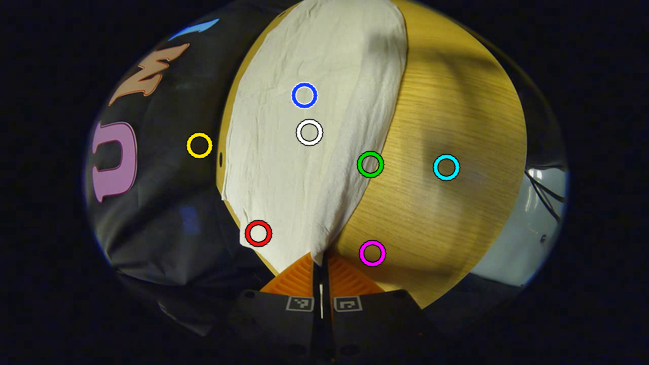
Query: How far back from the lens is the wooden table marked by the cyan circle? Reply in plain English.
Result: Maybe 6.9 cm.
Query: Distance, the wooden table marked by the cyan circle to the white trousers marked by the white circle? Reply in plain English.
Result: approx 11.3 cm
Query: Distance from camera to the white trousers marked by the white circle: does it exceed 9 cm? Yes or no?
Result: Yes.
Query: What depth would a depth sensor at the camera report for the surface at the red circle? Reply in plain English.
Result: Its depth is about 23.5 cm.
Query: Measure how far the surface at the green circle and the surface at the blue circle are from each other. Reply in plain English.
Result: approx 10.8 cm
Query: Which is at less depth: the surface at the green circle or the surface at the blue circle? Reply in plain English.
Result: Closer: the surface at the green circle
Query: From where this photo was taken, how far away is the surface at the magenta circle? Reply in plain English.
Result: Roughly 10.7 cm from the viewpoint.
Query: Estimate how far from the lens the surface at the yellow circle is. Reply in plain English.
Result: The surface at the yellow circle sits about 44.9 cm away.
